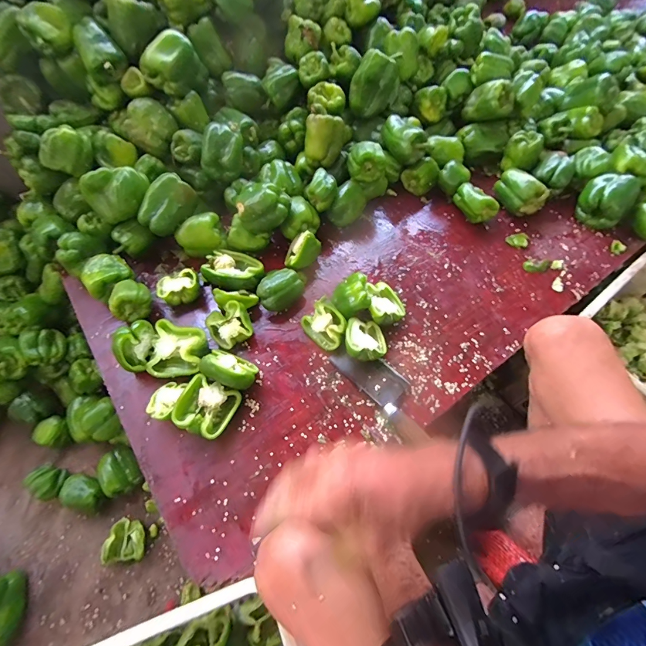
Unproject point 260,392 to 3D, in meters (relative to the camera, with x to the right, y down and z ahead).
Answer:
(-0.103, 0.115, 0.577)

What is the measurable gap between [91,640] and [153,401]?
0.580 m

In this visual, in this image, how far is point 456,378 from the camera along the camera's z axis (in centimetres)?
59.9

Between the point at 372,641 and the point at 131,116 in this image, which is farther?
the point at 131,116

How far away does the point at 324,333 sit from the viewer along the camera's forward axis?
61.9 cm

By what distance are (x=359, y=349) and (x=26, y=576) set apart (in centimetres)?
90.8

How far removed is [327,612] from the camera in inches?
13.87

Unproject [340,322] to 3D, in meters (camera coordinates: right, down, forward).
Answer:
(0.031, -0.002, 0.596)

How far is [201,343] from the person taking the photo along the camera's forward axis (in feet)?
1.934

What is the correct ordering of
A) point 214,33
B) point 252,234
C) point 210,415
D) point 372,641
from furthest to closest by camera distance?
point 214,33
point 252,234
point 210,415
point 372,641

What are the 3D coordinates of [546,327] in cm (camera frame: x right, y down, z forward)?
(32.6, 0.6, 51.0)

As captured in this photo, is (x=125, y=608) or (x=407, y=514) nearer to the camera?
(x=407, y=514)

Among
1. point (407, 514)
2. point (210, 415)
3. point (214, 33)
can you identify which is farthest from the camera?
point (214, 33)

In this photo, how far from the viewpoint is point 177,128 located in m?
0.729

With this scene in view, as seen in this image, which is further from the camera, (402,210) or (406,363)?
(402,210)

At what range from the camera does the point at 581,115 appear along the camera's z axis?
0.810m

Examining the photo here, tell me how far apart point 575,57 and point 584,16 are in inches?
7.94

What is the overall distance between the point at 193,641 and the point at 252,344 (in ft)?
1.638

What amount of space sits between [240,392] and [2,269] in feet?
2.531

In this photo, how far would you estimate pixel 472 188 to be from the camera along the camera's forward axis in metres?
0.759

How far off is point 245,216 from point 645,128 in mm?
975

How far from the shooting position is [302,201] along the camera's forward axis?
714 millimetres

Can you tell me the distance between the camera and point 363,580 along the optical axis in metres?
0.364
